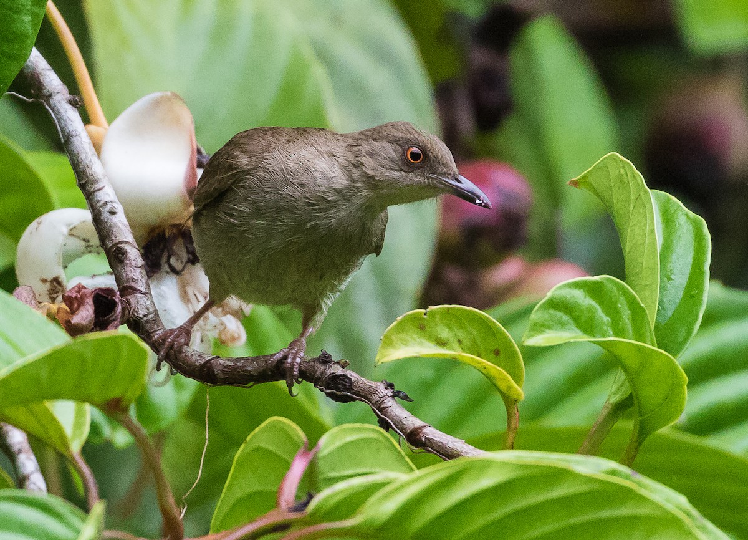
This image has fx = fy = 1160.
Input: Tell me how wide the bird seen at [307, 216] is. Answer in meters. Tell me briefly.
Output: I'd put it at 0.048 meters.
